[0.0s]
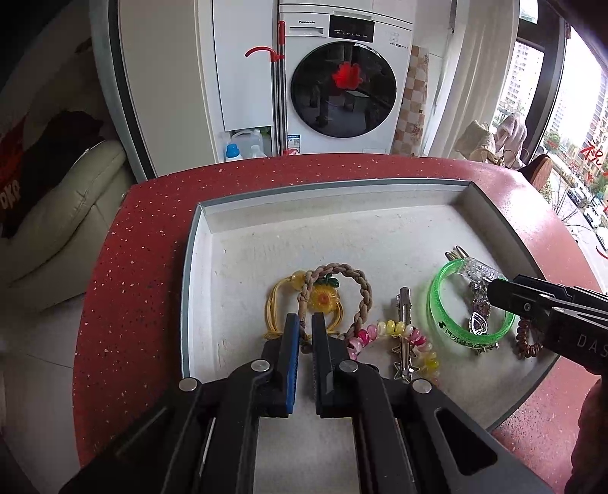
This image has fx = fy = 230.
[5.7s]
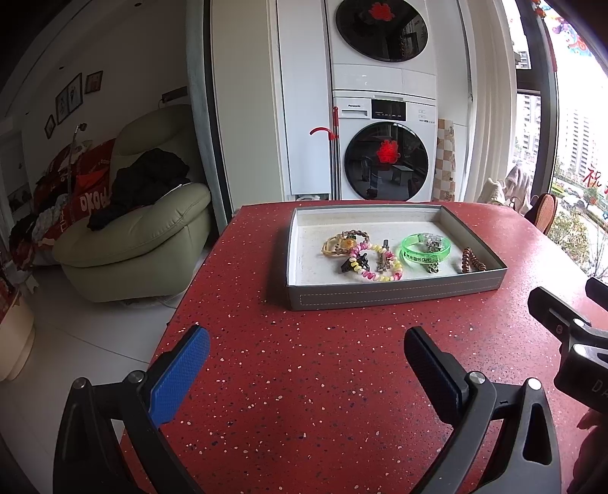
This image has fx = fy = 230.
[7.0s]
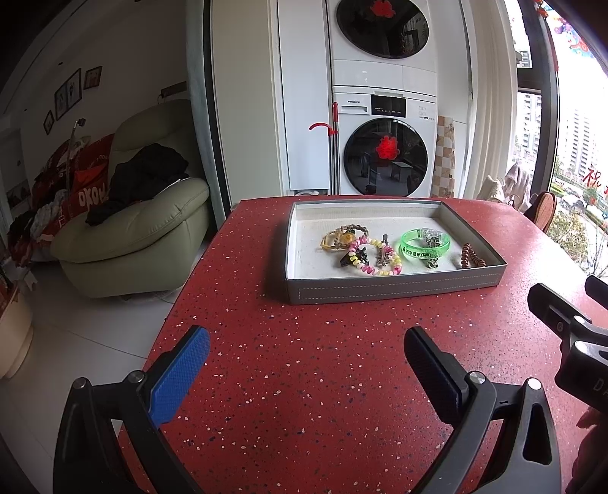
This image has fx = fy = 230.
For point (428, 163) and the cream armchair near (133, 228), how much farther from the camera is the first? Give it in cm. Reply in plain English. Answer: Roughly 42.3 cm farther from the camera.
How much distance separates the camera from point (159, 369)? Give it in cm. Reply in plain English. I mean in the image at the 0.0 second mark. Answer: Estimated at 12.7 cm.
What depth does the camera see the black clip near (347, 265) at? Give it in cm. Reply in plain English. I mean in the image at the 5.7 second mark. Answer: 29.3 cm from the camera.
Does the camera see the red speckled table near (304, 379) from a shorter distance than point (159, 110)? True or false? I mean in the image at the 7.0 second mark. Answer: true
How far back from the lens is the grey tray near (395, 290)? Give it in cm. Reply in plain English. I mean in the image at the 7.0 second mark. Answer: Around 23.9 cm.
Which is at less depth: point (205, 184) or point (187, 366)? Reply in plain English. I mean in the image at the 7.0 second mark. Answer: The closer one is point (187, 366).
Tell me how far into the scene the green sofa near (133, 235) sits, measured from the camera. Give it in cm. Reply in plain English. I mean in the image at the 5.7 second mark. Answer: It's about 74.3 cm away.
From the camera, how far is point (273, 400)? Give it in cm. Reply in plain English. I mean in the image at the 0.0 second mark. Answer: Somewhere near 6.9 cm.
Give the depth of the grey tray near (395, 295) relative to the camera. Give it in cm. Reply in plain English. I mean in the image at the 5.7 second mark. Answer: I'd say 23.9 cm.
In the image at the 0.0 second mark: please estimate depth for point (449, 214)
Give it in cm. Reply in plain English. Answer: The depth is 22.1 cm.
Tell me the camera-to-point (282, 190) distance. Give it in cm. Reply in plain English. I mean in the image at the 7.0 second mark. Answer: About 103.4 cm from the camera.
